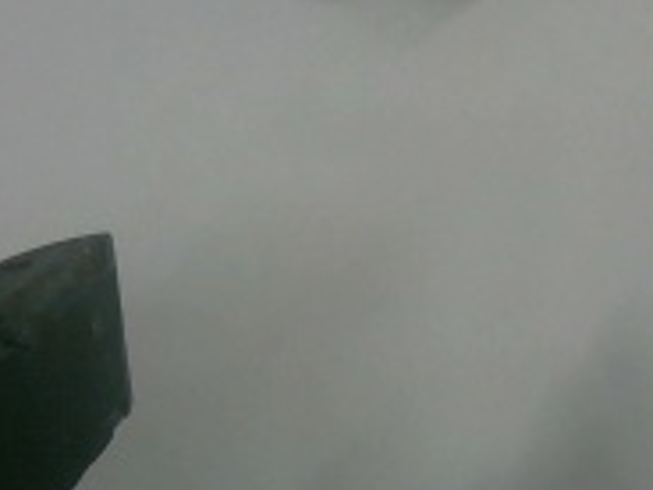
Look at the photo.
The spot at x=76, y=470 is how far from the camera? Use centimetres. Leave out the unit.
8.3
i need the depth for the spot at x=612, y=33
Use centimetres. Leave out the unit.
20.2
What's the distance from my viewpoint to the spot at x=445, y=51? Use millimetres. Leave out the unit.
194
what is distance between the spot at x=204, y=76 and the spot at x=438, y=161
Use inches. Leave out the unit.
2.3
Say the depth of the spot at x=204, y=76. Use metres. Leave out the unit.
0.184
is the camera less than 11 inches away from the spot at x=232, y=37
yes
